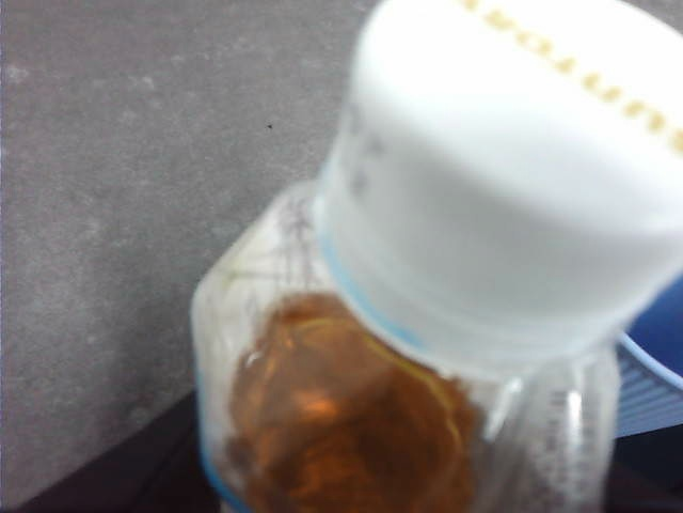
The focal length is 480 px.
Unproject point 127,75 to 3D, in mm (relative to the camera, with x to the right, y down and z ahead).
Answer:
(-152, -125, 334)

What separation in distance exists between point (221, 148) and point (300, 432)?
204mm

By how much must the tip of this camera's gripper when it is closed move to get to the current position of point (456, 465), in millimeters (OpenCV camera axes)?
(30, 31, 20)

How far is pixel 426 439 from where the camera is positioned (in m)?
0.184

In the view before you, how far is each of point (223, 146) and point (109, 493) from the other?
0.877 ft

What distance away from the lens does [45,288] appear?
9.55 inches

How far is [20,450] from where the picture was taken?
0.202 meters

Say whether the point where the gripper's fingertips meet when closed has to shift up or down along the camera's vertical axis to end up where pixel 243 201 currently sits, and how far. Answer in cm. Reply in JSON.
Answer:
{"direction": "up", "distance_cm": 6.3}

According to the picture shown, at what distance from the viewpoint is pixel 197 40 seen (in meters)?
0.367

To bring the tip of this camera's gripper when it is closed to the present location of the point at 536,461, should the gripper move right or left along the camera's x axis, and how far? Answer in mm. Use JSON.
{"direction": "right", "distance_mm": 29}

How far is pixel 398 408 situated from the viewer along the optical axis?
0.205 m

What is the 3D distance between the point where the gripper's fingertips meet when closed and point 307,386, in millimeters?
86

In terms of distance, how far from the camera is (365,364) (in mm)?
243

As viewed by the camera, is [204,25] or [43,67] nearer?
[43,67]

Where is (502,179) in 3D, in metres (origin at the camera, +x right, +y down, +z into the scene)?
(0.144, -0.074, 0.459)

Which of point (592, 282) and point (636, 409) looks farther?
point (592, 282)

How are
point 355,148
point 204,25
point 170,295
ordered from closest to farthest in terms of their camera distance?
1. point 170,295
2. point 204,25
3. point 355,148

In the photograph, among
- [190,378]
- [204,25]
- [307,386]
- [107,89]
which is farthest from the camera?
[204,25]

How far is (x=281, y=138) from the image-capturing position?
1.063ft

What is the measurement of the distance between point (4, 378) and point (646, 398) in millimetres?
255

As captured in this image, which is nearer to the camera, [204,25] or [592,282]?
[592,282]

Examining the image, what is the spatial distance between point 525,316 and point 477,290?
4.9 centimetres

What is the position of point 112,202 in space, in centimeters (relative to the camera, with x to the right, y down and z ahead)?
(-13.4, -3.1, 27.6)

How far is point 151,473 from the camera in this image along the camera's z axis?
76mm

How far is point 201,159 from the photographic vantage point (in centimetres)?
30.3

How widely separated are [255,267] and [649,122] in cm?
34.7

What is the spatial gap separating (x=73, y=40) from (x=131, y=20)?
0.046 m
